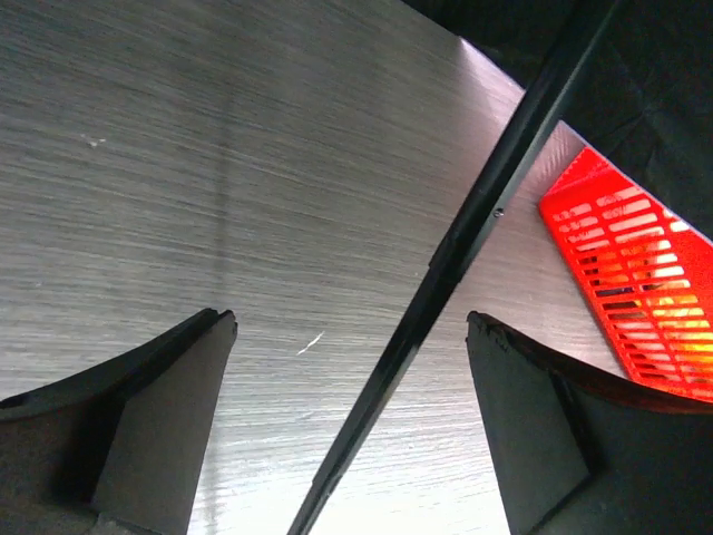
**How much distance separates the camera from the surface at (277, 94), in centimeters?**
31.7 centimeters

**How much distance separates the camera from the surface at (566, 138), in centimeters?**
54.6 centimeters

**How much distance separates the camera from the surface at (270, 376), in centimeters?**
27.5 centimeters

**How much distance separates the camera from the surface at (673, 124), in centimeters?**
33.8 centimeters

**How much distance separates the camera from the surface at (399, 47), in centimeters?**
40.2 centimeters

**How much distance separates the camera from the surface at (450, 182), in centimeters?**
40.6 centimeters

